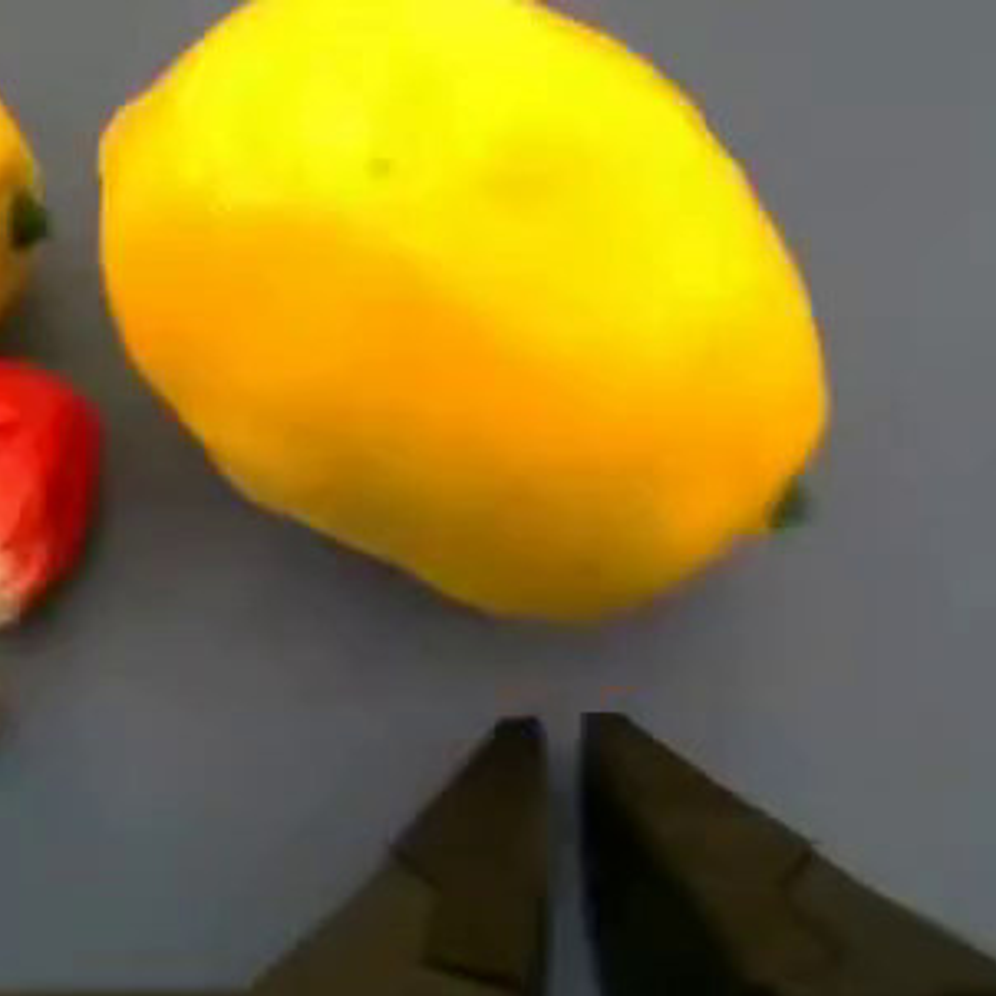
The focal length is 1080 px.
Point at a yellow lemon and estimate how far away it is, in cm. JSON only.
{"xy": [460, 298], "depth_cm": 7.4}
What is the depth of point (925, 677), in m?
0.12
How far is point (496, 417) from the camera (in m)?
0.08
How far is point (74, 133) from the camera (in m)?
0.14
